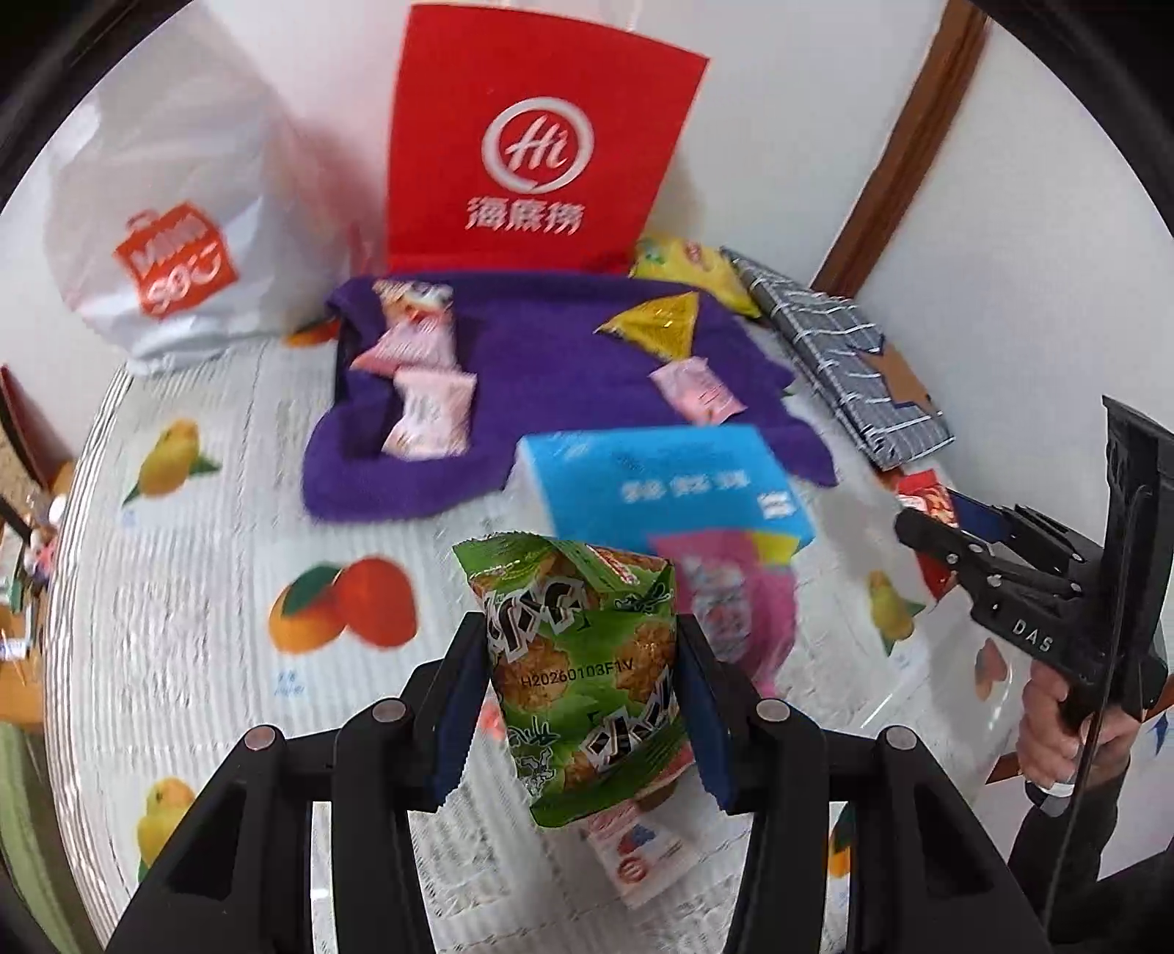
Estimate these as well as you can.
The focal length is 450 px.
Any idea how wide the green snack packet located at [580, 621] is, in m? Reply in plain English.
Side to side, the width of the green snack packet located at [580, 621] is about 0.044 metres.
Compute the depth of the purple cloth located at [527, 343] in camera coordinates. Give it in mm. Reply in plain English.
Seen from the camera, the purple cloth located at [527, 343] lies at a depth of 345 millimetres.
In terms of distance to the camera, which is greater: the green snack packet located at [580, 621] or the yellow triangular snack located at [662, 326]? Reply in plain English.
Of the pair the green snack packet located at [580, 621] and the yellow triangular snack located at [662, 326], the one farther out is the yellow triangular snack.
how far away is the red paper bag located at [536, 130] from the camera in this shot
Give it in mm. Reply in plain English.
The red paper bag located at [536, 130] is at a depth of 247 millimetres.
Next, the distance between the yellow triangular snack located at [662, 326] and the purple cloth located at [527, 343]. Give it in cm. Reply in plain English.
Measured point to point, the yellow triangular snack located at [662, 326] and the purple cloth located at [527, 343] are 11.2 centimetres apart.
